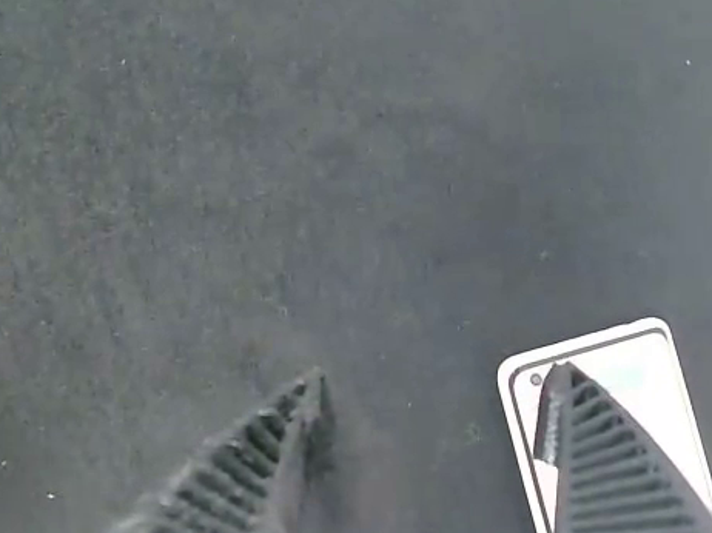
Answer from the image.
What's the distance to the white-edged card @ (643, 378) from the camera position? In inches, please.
10.4 in
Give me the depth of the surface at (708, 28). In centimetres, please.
28.8 cm
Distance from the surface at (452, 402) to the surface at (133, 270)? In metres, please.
0.122 m
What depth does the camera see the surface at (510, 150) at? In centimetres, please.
27.0 cm
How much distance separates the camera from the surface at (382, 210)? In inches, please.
10.2 in
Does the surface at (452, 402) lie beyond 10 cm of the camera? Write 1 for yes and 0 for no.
1
